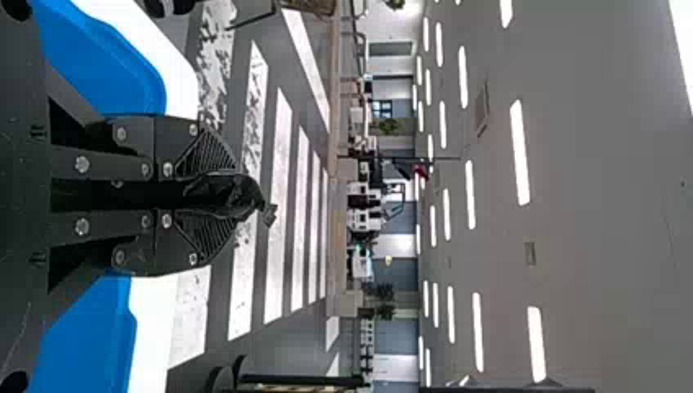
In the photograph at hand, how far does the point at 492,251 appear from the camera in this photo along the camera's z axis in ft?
17.048

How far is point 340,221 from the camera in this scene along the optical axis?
21.834 ft

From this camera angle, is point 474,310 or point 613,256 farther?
point 474,310

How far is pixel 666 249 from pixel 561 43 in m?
2.051

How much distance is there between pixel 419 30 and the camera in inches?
328.13

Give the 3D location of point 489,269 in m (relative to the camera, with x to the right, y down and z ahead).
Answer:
(2.139, 1.127, 5.316)

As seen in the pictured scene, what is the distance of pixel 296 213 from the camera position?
4099 mm

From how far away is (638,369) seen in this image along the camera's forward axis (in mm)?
2299

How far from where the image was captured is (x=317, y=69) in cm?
545.6

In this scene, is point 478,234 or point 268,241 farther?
point 478,234

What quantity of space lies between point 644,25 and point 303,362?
4.423 meters

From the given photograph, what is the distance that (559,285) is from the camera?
10.797 ft

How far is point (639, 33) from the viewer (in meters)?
2.266

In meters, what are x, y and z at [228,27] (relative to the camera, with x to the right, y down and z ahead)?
(-0.814, -1.142, 2.399)

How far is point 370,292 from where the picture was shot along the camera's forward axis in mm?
10267

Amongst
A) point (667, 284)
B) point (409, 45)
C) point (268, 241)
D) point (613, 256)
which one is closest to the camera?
point (667, 284)

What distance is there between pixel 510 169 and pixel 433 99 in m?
4.655

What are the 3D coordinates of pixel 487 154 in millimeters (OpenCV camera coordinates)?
(2132, -605, 5363)

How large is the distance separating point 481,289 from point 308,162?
3508 mm

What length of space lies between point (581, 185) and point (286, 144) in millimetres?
2746

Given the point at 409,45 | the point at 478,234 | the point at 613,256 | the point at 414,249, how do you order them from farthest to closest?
the point at 414,249 > the point at 409,45 > the point at 478,234 > the point at 613,256

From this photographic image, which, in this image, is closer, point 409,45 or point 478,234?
point 478,234

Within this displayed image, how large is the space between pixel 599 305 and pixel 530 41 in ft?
9.144
